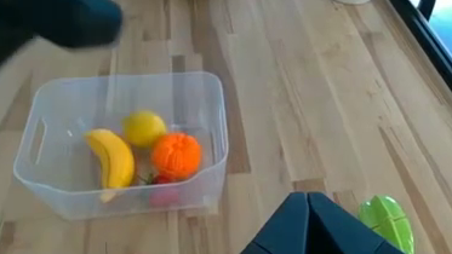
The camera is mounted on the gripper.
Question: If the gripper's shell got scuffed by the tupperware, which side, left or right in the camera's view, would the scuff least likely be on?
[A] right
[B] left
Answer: A

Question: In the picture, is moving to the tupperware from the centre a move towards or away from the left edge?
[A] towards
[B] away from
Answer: A

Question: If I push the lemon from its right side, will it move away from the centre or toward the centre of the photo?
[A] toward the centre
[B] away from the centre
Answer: B

